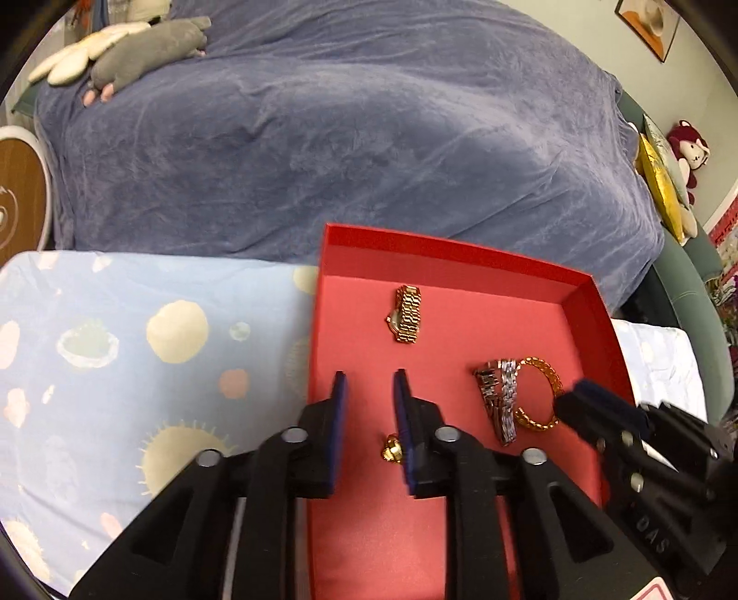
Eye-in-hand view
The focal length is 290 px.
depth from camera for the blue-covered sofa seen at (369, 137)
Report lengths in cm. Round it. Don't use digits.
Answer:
Fifty centimetres.
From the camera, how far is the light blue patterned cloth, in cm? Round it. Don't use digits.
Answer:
Fourteen centimetres.
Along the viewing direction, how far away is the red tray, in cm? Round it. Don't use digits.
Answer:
Nineteen centimetres.
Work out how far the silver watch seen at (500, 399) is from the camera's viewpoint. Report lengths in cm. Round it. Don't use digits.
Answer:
Sixteen centimetres.
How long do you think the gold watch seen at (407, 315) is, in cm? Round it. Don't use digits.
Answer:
Four centimetres.
